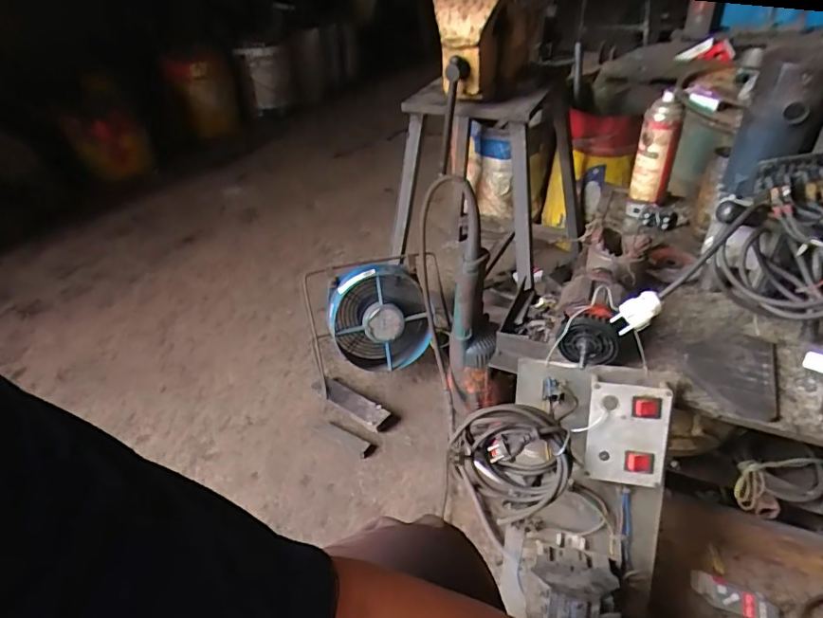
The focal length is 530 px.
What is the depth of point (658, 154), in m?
0.954
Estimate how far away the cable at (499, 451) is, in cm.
67.4
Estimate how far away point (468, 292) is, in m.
0.857
